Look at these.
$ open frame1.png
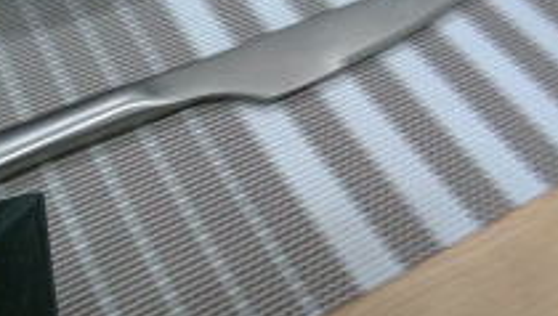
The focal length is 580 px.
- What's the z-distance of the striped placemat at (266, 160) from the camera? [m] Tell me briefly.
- Roughly 0.147 m from the viewpoint.
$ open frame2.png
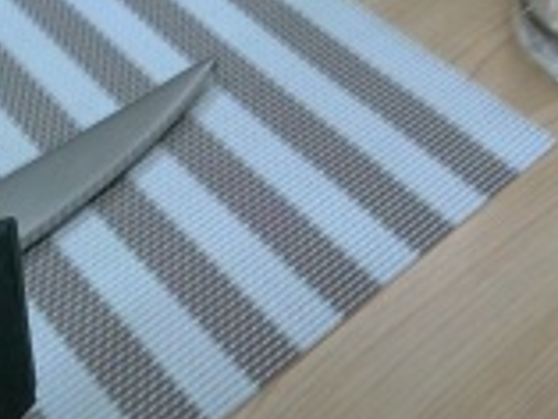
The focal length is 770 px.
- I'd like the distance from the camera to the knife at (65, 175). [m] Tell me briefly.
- I'd estimate 0.180 m.
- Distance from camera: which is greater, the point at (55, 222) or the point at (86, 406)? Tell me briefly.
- The point at (55, 222) lies farther out.
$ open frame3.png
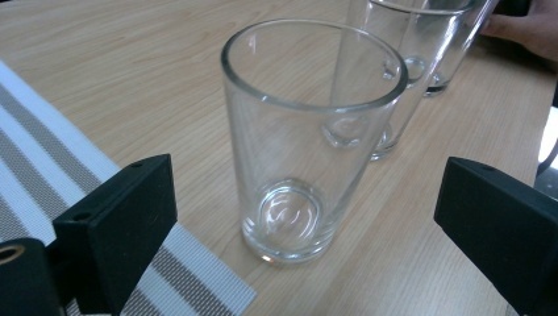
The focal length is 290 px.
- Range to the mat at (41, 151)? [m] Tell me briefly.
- It's about 0.205 m away.
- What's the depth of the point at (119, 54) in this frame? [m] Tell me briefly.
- 0.300 m, roughly.
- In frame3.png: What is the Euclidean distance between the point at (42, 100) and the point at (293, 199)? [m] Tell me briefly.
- Roughly 0.254 m.
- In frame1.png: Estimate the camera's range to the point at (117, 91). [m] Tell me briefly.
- The depth is 0.151 m.
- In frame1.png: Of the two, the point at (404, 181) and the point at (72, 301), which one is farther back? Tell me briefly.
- Farther: the point at (404, 181)
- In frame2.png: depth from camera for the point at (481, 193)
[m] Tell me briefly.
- Close to 0.176 m.
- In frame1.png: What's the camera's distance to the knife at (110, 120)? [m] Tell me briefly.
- I'd estimate 0.147 m.
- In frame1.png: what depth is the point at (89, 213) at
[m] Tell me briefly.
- Close to 0.136 m.
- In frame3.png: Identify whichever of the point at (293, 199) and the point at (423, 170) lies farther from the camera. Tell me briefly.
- The point at (423, 170) is the farther one.
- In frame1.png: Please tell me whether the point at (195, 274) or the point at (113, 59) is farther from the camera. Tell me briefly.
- The point at (113, 59) is the farther one.
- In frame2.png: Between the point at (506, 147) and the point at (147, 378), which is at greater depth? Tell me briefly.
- The point at (506, 147), I'd say.
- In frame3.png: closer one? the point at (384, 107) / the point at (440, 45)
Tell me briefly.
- The point at (384, 107) is nearer the lens.
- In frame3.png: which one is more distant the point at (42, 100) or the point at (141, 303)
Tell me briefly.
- I'd go with the point at (42, 100).
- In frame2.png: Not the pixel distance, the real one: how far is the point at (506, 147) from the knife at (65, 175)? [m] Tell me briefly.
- It's about 0.104 m.
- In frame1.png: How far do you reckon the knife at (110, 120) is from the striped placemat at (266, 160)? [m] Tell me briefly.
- 0.041 m or so.
